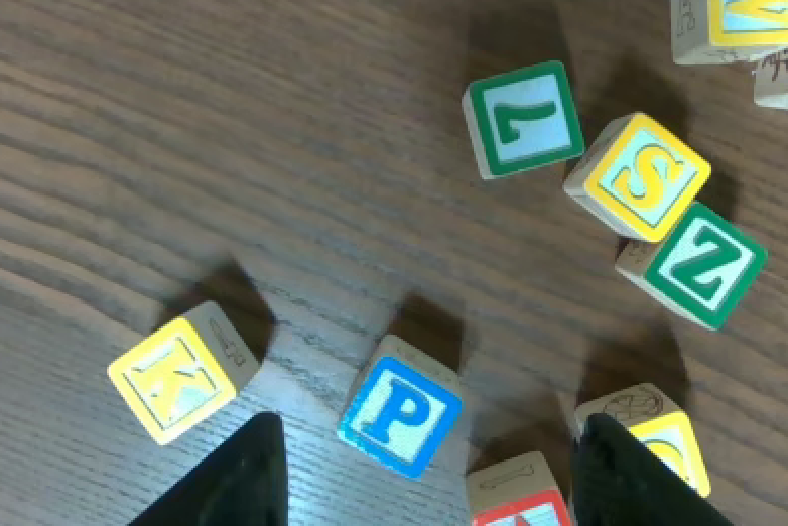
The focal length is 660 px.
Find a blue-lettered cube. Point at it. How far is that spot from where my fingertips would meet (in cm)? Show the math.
Where the fingertips would meet: at (420, 452), depth ≈ 9.5 cm
Blue-lettered cube: at (406, 393), depth ≈ 20.0 cm
Forward = object depth - fingertip depth = 20.0 - 9.5 = 10.5 cm
Right of the fingertips ≈ -0.5 cm
Down from the fingertips ≈ 1.9 cm
Total distance = √(forward² + right² + down²) = √(10.5² + (-0.5)² + 1.9²) = 10.7 cm
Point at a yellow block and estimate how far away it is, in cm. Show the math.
Position in the image: (168, 377)
Edge pixels: (143, 340), (199, 421)
Apparent size = √((199 - 143)² + (421 - 340)²) = 98 px
Physical size ≈ 3.0 cm
Depth = focal length × physical size / apparent size = 660 × 3.0 / 98 = 20.2 cm
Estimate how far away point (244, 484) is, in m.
0.075
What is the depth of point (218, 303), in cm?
22.9
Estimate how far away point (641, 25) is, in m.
0.227
